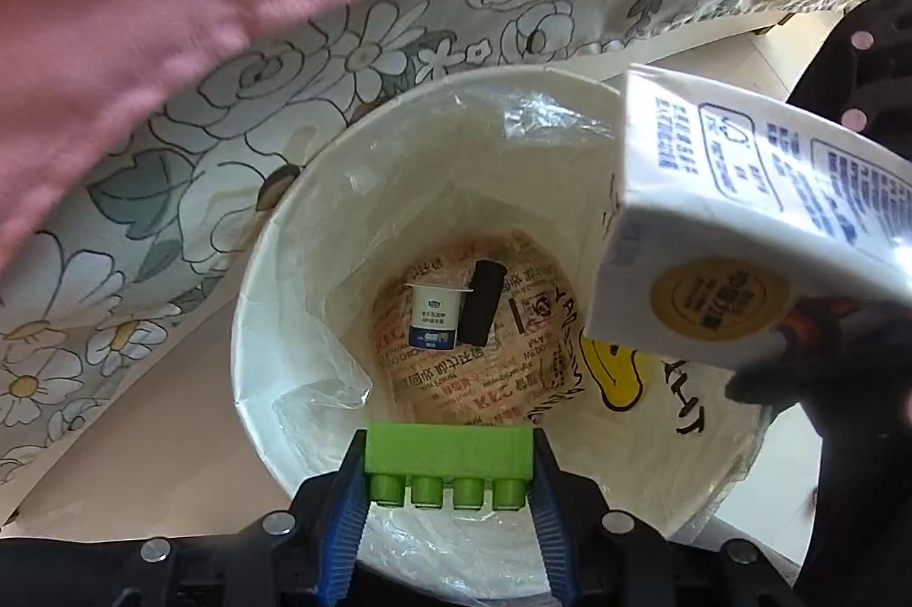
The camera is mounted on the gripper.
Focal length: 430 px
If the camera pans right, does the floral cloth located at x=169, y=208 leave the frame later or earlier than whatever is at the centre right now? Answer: earlier
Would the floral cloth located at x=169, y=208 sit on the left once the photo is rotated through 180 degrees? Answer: no
